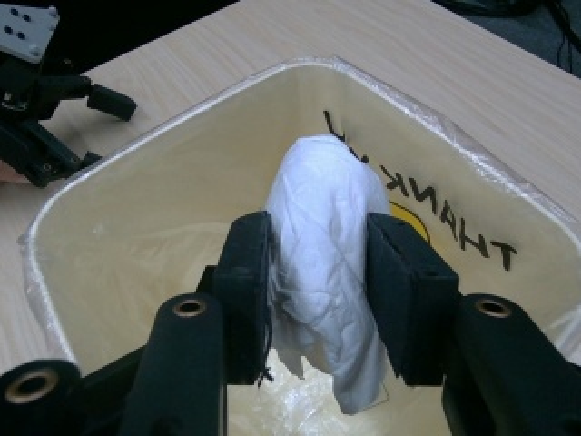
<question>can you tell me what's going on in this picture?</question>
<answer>a robot gripper is holding a crumpled piece of soft material over a lined bin that's sitting on a wooden-looking surface.</answer>
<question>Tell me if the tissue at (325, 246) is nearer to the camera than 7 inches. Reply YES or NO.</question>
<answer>YES.</answer>
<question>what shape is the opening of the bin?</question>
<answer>it's roughly rectangular with rounded corners.</answer>
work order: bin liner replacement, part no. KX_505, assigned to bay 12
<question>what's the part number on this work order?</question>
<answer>the part number is KX_505.</answer>
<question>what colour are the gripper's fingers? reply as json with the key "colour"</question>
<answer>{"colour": "black"}</answer>
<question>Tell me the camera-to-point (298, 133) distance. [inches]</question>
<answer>Depth: 8.7 inches.</answer>
